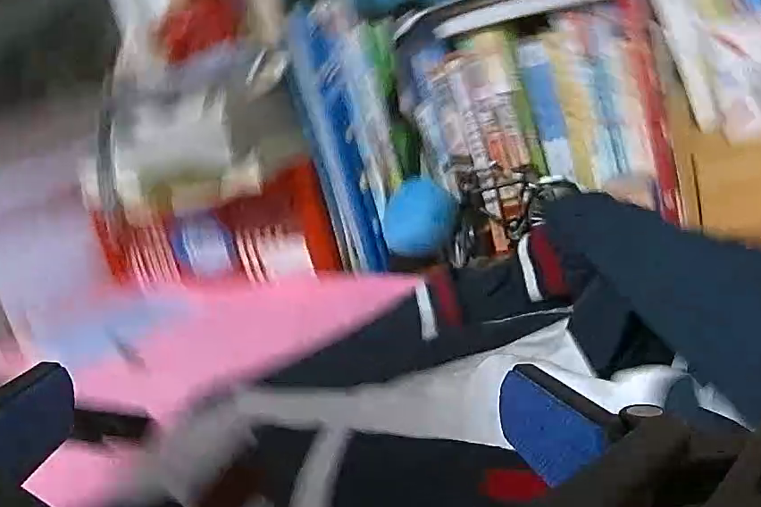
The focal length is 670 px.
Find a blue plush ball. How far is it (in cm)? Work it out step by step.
Location: (420, 214)
Opposite edges: (401, 256), (437, 184)
Apparent size = √((437 - 401)² + (256 - 184)²) = 80 px
Actual size ≈ 7.7 cm
Distance from the camera = focal length · actual size / apparent size = 670 · 7.7 / 80 = 64.5 cm
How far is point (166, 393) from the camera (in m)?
0.568
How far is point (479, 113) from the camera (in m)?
0.622
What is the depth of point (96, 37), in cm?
97.8
